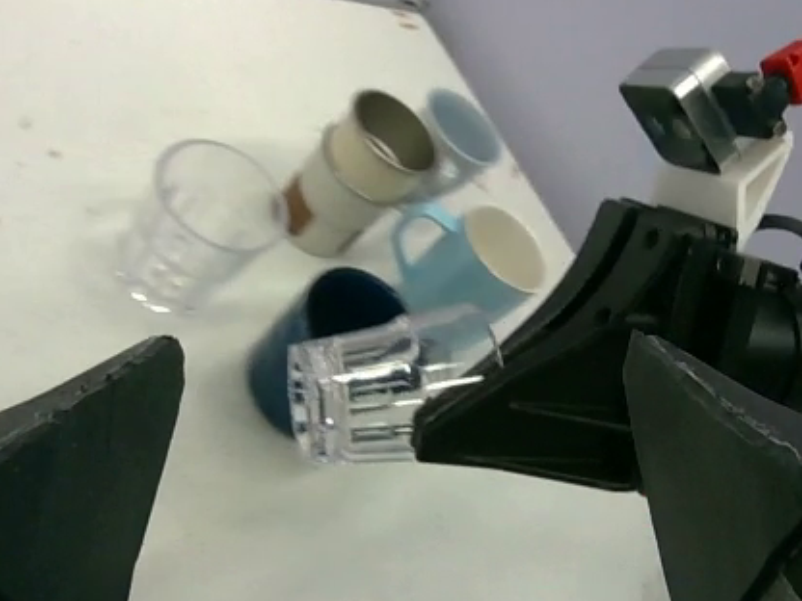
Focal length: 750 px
How should the gripper move sideways to get away from the dark blue mug at (346, 299): to the left or to the right?

Right.

Is the light blue mug at (484, 262) positioned on the right or on the left of the dark blue mug at (346, 299), as seen in the image?

Right.

